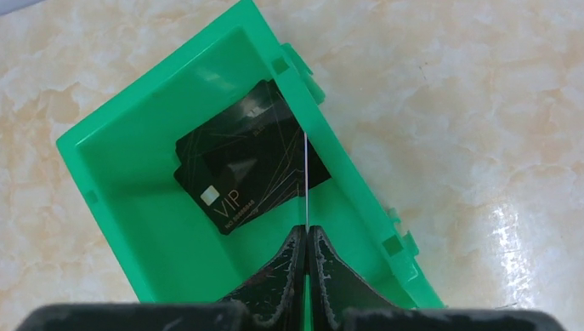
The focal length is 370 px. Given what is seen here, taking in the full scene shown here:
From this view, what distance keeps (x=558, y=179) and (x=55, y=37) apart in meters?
0.35

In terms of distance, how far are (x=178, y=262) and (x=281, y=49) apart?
0.12 m

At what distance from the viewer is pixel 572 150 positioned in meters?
0.20

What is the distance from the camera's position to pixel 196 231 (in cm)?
22.9

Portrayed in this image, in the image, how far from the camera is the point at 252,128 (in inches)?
8.89

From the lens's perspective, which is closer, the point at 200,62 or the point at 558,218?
the point at 200,62

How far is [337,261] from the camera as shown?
0.10 meters

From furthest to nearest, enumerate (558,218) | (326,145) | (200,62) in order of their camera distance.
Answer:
(558,218) → (200,62) → (326,145)

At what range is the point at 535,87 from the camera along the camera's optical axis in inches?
7.96

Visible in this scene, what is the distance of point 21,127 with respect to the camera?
11.56 inches

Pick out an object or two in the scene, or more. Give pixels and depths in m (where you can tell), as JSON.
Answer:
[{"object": "green bin", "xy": [128, 230], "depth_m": 0.183}, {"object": "thin card", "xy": [306, 179]}]

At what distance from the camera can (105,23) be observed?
0.904 ft

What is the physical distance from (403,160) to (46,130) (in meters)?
0.26

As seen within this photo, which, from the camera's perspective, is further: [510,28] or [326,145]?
[510,28]

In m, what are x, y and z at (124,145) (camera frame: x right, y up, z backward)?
(-0.088, 0.010, -0.200)

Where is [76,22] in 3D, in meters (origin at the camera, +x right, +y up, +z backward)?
(-0.156, 0.104, -0.282)

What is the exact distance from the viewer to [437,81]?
0.22m

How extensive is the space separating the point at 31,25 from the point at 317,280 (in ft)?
1.03
